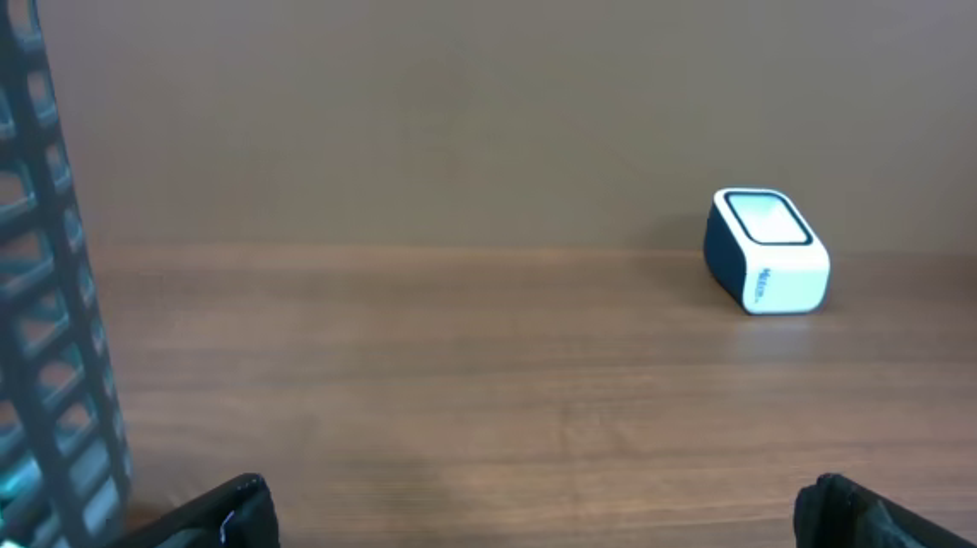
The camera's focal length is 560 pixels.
To get my fingers lined up with the grey basket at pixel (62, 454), which way and how far do I move sideways?
=> 18.0 centimetres to the left
How far should the end effector advance along its axis to be level with the grey basket?
=> 8.9 centimetres
